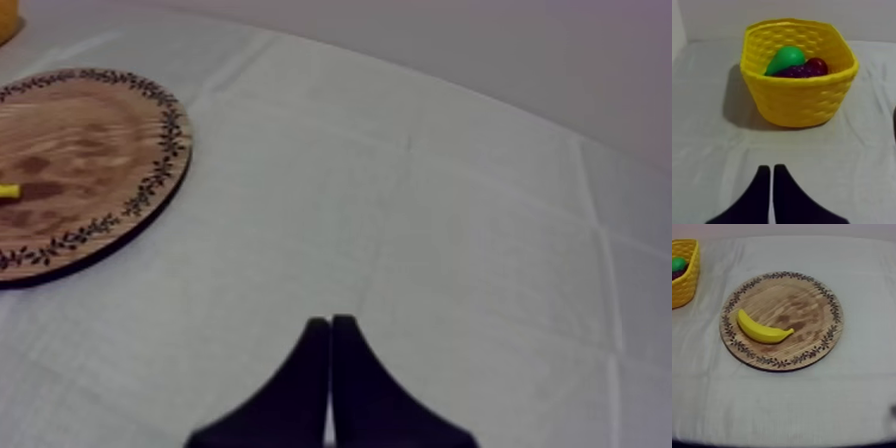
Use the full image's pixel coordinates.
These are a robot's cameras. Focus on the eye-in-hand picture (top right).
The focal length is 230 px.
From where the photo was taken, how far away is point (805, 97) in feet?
1.09

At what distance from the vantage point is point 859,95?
45.9 centimetres

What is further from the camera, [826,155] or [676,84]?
[676,84]

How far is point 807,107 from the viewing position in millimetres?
352

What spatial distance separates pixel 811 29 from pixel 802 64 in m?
0.09

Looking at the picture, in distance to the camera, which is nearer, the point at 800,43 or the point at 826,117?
the point at 826,117

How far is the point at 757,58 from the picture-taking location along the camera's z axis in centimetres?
47.8

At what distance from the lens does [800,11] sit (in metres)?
0.63

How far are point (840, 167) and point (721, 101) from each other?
27.2 cm

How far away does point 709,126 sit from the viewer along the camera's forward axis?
1.356ft

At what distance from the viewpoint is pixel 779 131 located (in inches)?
15.56

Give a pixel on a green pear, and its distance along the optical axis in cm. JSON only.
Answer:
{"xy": [785, 59], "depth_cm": 47.3}

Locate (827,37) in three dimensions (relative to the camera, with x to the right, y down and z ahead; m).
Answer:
(0.095, -0.158, 0.471)

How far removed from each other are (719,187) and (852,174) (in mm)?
199

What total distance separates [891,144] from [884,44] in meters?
0.38

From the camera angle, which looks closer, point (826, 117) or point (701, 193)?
point (701, 193)

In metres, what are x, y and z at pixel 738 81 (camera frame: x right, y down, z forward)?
(-0.102, -0.069, 0.507)

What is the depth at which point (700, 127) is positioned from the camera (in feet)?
1.36

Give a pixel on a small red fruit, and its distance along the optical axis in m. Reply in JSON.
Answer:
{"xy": [817, 64], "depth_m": 0.456}
